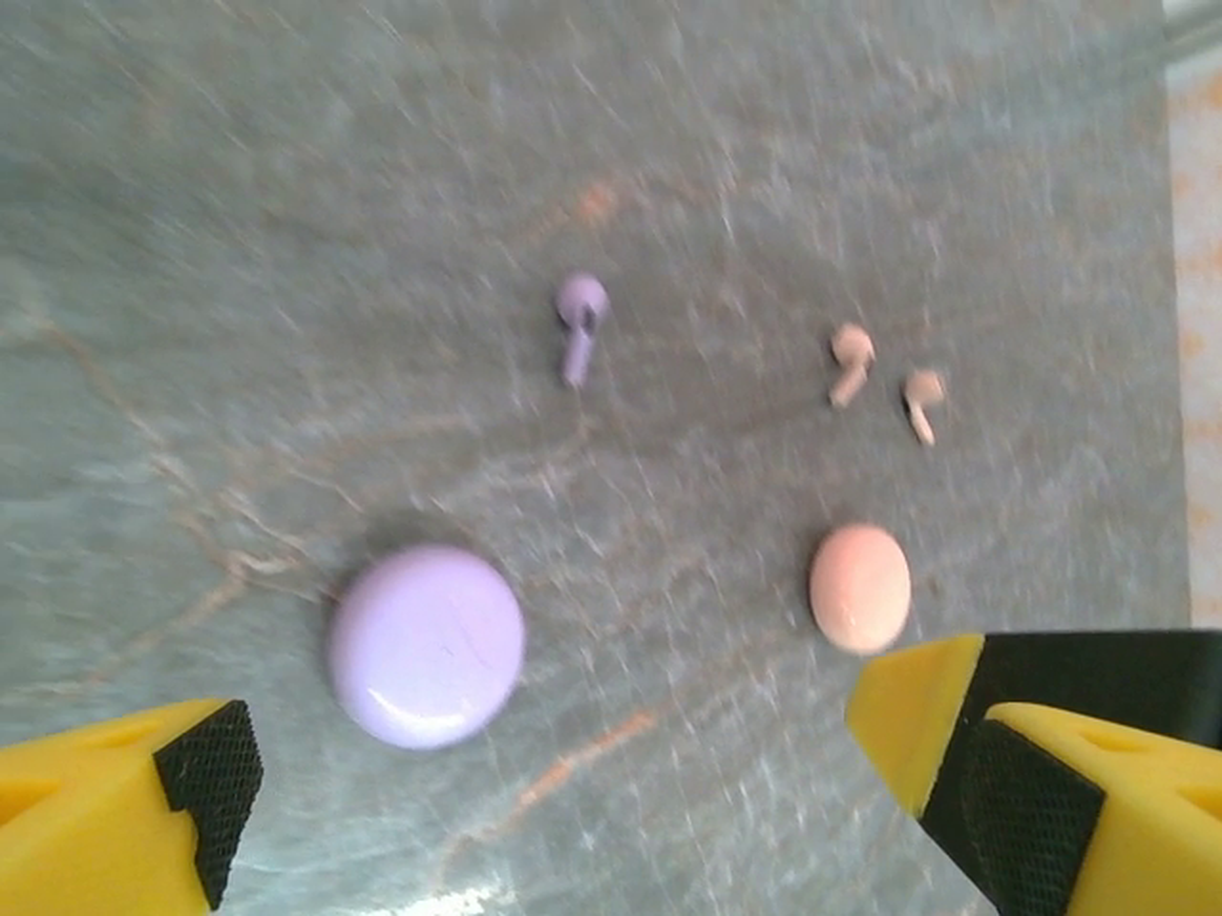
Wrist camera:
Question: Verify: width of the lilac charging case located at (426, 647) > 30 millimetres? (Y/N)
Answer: Y.

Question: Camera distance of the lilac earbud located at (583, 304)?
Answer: 223 millimetres.

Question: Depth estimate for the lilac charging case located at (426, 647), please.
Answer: 179 millimetres.

